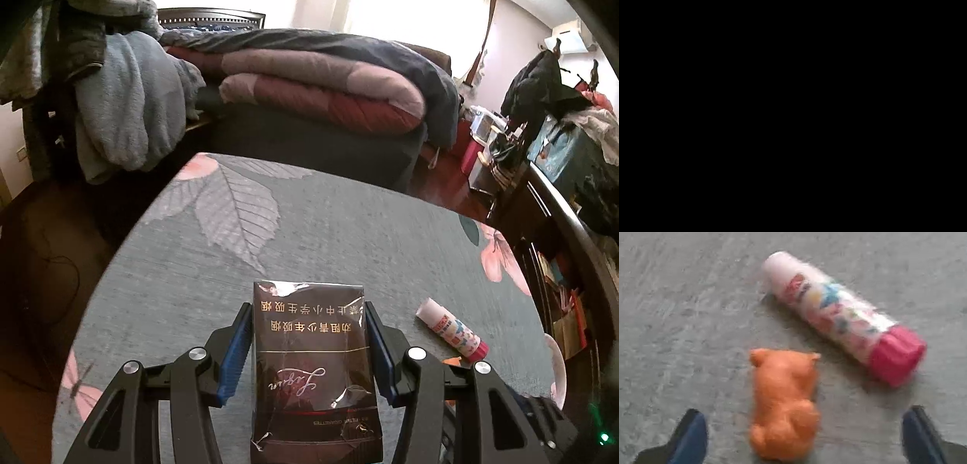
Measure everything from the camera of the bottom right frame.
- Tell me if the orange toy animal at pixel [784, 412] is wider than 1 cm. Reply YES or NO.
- YES
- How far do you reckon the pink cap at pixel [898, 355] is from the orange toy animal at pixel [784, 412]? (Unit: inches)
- 1.9 in
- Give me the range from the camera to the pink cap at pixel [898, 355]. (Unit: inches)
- 5.3 in
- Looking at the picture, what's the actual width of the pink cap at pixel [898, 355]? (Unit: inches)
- 0.7 in
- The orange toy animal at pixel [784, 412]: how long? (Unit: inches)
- 1.7 in
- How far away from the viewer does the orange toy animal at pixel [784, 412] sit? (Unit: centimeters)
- 12.2 cm
